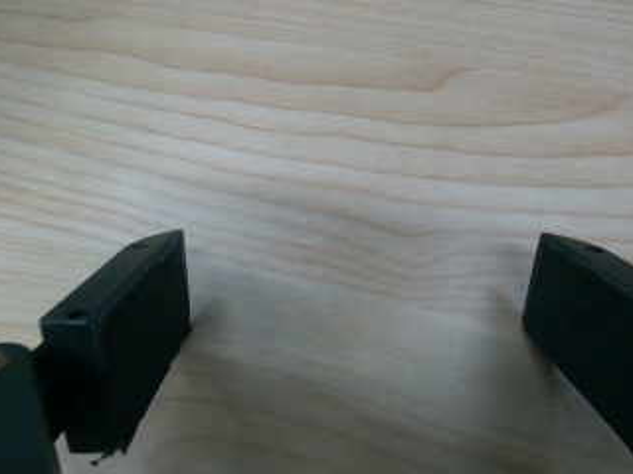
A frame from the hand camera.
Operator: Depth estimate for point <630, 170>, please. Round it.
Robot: About 12 cm.
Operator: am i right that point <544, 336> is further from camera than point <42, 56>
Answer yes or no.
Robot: no
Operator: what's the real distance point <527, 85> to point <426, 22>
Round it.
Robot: I'd say 4 cm.
